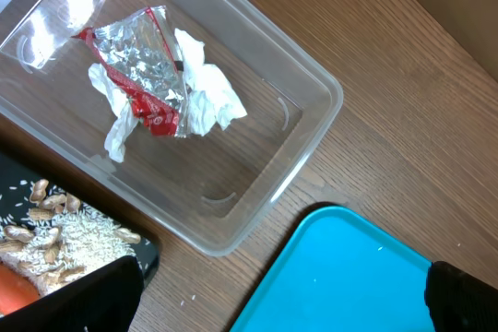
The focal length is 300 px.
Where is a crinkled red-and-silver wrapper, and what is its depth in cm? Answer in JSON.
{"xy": [133, 45], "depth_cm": 27.1}
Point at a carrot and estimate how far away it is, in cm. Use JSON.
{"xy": [12, 290], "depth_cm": 28.4}
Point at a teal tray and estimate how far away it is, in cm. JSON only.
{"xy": [342, 284], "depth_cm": 36.5}
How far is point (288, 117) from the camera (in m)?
0.355
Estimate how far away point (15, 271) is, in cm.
29.9
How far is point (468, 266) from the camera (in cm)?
39.7
